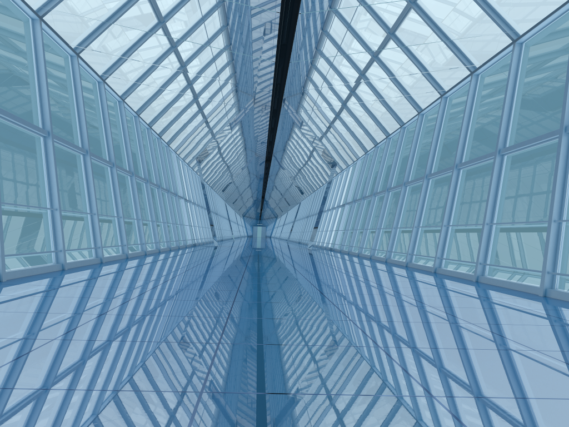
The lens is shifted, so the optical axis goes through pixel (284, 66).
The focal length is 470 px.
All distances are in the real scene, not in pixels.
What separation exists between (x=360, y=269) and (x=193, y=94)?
573cm

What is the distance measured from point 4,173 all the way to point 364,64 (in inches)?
1178

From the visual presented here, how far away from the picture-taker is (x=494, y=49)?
32.2 ft

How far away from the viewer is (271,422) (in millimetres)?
1723

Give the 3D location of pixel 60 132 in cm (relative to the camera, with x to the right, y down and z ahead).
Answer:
(-1451, 422, 3046)

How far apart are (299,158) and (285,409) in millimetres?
18995

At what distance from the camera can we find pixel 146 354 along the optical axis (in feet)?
8.56

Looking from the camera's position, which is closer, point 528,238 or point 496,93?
point 528,238

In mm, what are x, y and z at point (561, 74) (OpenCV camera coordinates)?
(24161, 695, 41035)

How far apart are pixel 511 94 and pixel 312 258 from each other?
27.2 ft

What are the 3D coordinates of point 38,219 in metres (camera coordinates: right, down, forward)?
(-14.12, 8.79, 27.02)

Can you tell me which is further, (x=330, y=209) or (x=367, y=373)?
(x=330, y=209)

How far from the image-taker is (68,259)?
2447 centimetres

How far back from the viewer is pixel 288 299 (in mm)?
5025

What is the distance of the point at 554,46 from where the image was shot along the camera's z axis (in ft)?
139

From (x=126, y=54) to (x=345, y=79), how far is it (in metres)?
4.74

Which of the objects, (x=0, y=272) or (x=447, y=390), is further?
(x=0, y=272)

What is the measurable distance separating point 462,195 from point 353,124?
18165 mm

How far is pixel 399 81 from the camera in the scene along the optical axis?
1097 centimetres

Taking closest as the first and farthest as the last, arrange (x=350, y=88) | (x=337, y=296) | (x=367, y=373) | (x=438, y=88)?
(x=367, y=373) < (x=337, y=296) < (x=350, y=88) < (x=438, y=88)

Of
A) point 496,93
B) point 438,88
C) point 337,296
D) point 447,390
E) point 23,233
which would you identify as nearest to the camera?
point 447,390

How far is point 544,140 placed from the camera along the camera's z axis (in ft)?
24.2

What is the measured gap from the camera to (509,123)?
29.2ft
